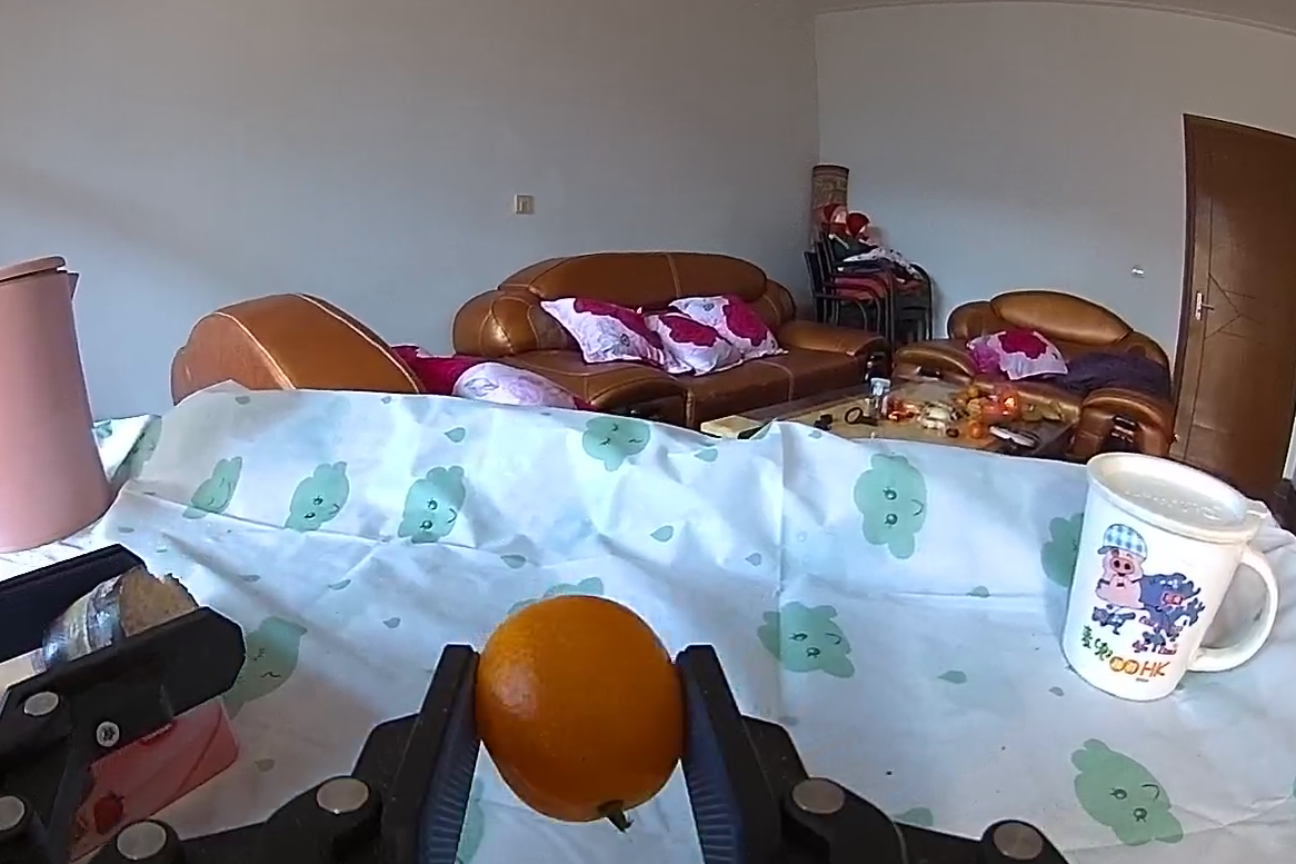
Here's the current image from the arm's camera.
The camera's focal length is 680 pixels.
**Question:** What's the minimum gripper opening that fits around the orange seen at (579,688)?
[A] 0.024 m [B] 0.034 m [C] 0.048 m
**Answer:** [B]

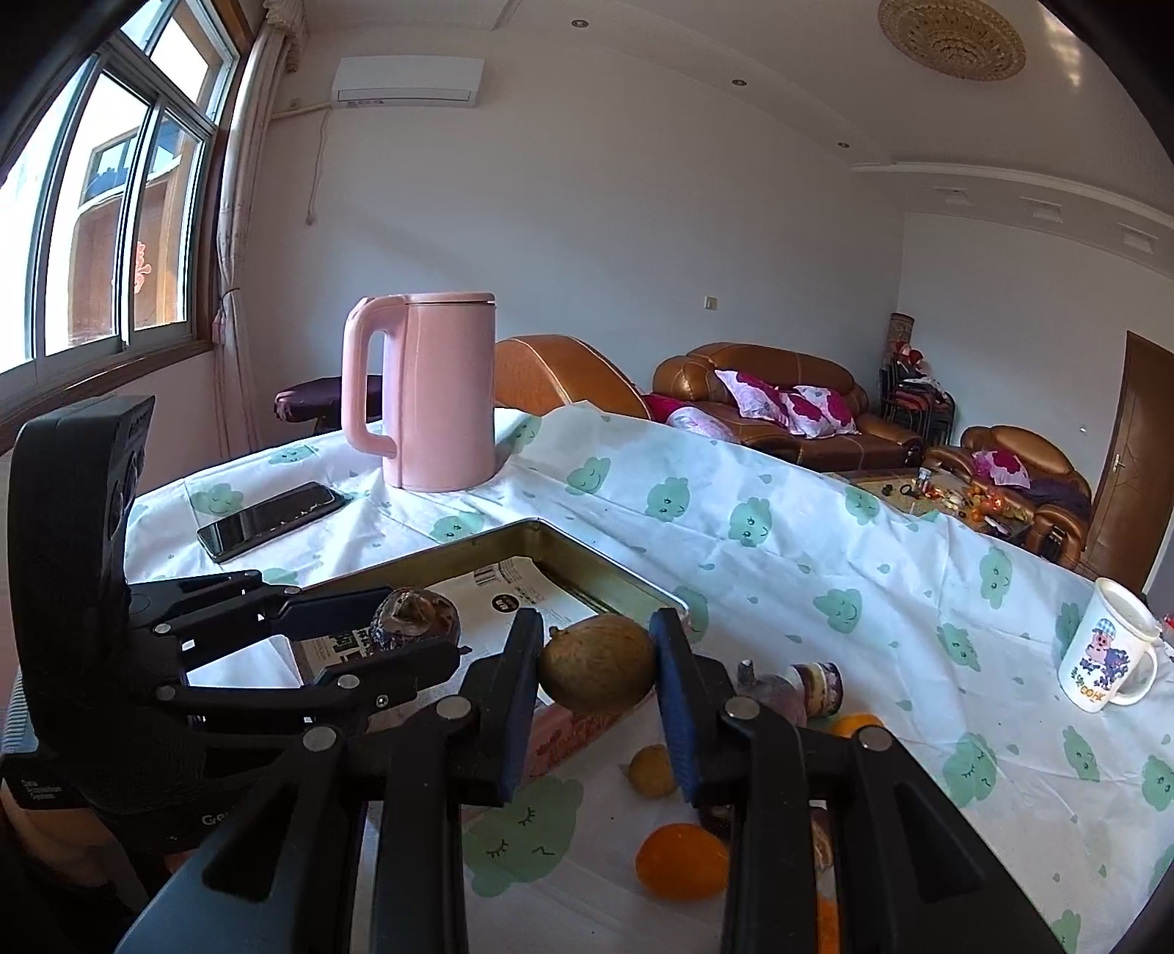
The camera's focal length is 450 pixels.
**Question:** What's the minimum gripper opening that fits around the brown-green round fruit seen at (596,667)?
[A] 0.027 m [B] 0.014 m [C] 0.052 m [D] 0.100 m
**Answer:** [A]

